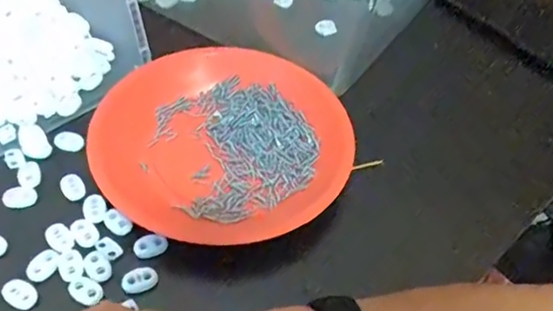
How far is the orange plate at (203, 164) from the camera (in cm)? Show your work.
Edges: (86, 145), (356, 145)
Actual size ≈ 20.8 cm
Size in pixels = 356 - 86 = 270 px
Focal length ≈ 540 px
Depth = focal length · actual size / size in pixels = 540 · 20.8 / 270 = 41.6 cm
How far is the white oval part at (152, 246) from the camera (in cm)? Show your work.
Edges: (133, 251), (167, 240)
Actual size ≈ 2.4 cm
Size in pixels = √((167 - 133)² + (251 - 240)²) = 36 px
Depth = focal length · actual size / size in pixels = 540 · 2.4 / 36 = 36.0 cm
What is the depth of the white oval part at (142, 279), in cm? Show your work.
Edges: (121, 287), (157, 274)
Actual size ≈ 2.5 cm
Size in pixels = √((157 - 121)² + (287 - 274)²) = 38 px
Depth = focal length · actual size / size in pixels = 540 · 2.5 / 38 = 35.5 cm
